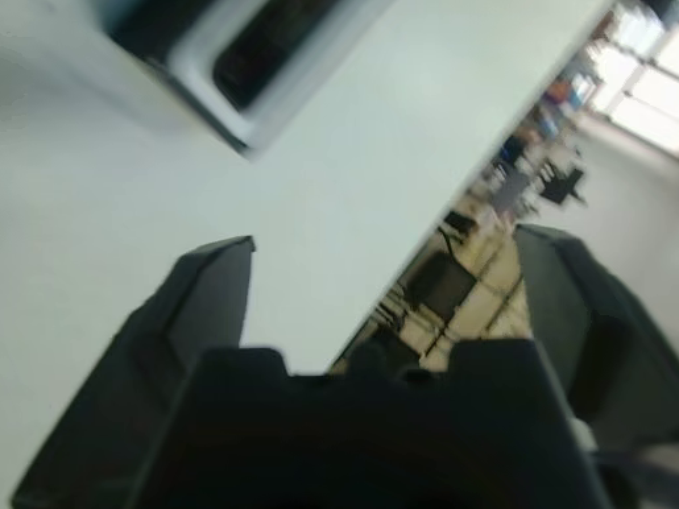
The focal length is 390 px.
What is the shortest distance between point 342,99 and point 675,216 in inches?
205.31

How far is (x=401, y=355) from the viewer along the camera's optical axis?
2664 mm

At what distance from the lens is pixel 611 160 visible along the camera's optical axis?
4.152 m

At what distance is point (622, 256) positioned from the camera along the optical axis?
12.674 feet

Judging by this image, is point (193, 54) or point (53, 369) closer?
point (193, 54)

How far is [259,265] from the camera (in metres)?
0.246

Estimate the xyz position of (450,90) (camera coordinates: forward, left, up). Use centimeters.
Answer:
(32.7, -9.5, 14.1)

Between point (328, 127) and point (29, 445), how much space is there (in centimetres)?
19.6

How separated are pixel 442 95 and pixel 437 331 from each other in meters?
2.675

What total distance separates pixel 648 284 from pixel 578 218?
3.136ft

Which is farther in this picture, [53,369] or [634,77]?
[634,77]

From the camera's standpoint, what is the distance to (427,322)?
9.255ft

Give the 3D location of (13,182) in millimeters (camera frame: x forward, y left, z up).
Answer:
(107, 83, 18)

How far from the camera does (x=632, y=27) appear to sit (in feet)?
12.661

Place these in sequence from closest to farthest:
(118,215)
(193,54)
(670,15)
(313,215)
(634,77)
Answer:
(193,54) → (118,215) → (313,215) → (670,15) → (634,77)

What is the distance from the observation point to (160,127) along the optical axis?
130mm

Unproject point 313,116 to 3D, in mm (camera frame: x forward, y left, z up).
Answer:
(191, 12, 66)

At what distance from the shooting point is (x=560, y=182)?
384.4 centimetres

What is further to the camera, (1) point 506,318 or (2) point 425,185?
(1) point 506,318

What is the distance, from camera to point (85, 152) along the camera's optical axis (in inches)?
4.59

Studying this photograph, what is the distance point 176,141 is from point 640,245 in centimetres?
495.0

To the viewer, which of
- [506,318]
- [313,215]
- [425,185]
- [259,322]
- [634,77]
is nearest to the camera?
[313,215]

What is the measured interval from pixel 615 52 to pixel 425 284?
374.9cm
